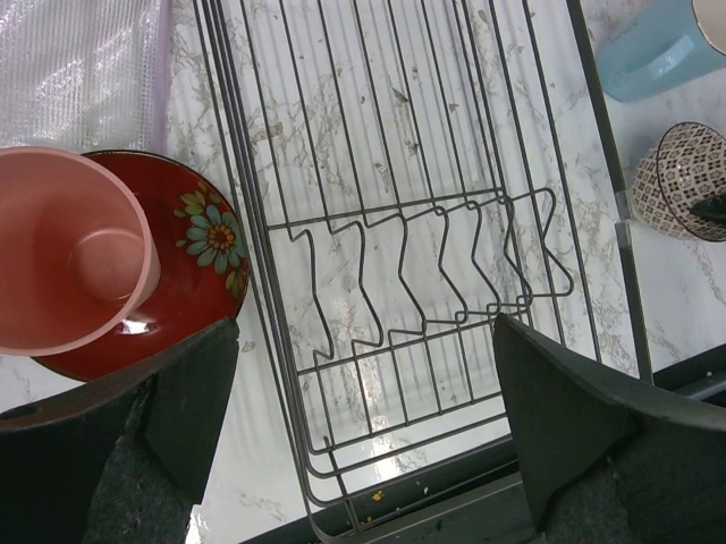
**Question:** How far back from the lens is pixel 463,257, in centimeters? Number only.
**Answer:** 39.6

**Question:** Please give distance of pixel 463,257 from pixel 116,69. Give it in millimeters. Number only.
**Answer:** 303

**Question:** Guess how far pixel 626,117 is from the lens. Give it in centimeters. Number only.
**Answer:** 46.6

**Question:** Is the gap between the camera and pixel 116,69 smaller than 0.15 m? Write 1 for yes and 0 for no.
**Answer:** 0

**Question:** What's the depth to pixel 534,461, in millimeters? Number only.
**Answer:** 113

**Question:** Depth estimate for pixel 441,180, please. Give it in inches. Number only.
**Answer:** 15.5

